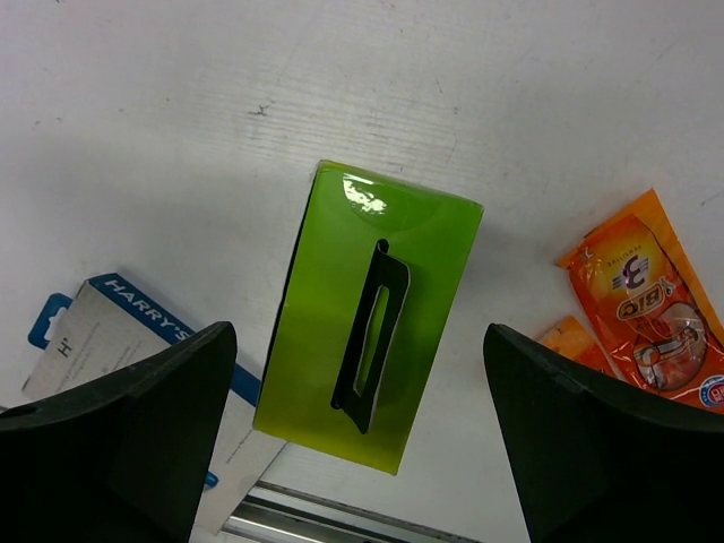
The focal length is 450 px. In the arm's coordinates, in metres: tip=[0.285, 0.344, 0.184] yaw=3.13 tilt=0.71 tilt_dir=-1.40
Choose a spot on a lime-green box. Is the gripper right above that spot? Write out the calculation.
Lime-green box: pixel (382, 249)
Spot straight below the gripper: (351, 326)
Error right in the picture ≈ 0.011 m
Error up in the picture ≈ 0.026 m
Picture right, in the arm's axes = (cos(yaw), sin(yaw)) = (cos(3.13), sin(3.13)) = (-1.000, 0.012)
Picture up, in the arm's axes = (-sin(yaw), cos(yaw)) = (-0.012, -1.000)
Move = error right × picture right + error up × picture up = 0.011 × (-1.000, 0.012) + 0.026 × (-0.012, -1.000) = (-0.011, -0.026) m
Target = tip + move = (0.285, 0.344) + (-0.011, -0.026) = (0.274, 0.318) m
Distance to move = √((-0.011)² + (-0.026)²) = 0.028 m
Lined up (within 0.02 m)? 0.028 ≥ 0.02, so no
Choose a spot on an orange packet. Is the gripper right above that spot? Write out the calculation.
Orange packet: pixel (639, 291)
Spot straight below the gripper: (351, 326)
Error right in the picture ≈ 0.164 m
Error up in the picture ≈ -0.017 m (measured parallel to the ground, though from here the point appears above the landing spot)
Picture right, in the arm's axes = (cos(yaw), sin(yaw)) = (cos(3.13), sin(3.13)) = (-1.000, 0.012)
Picture up, in the arm's axes = (-sin(yaw), cos(yaw)) = (-0.012, -1.000)
Move = error right × picture right + error up × picture up = 0.164 × (-1.000, 0.012) + (-0.017) × (-0.012, -1.000) = (-0.164, 0.019) m
Target = tip + move = (0.285, 0.344) + (-0.164, 0.019) = (0.121, 0.363) m
Distance to move = √((-0.164)² + 0.019²) = 0.165 m
Lined up (within 0.02 m)? 0.165 ≥ 0.02, so no
